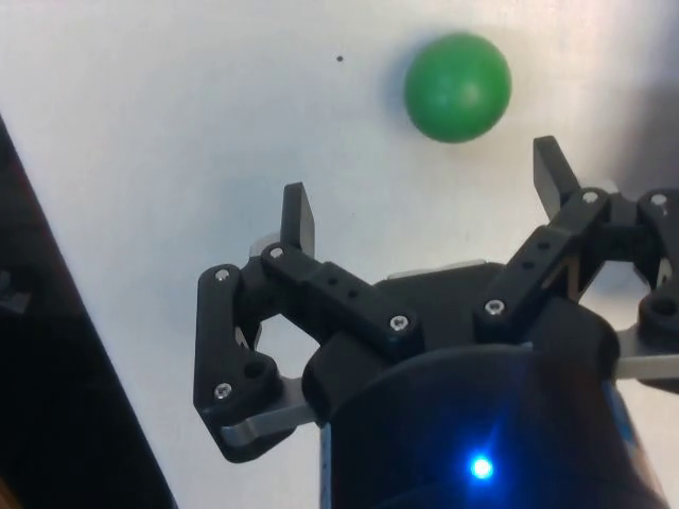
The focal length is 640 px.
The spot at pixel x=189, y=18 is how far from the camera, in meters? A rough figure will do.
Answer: 0.28 m.
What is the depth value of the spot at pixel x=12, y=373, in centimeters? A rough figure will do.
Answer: 147 cm.
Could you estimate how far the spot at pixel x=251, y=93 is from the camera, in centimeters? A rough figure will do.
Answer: 30 cm.
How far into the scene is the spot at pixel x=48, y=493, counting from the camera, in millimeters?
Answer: 1277 mm.
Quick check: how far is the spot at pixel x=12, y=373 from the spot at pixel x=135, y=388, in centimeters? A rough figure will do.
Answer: 118 cm.
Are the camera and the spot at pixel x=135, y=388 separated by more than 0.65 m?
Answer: No.
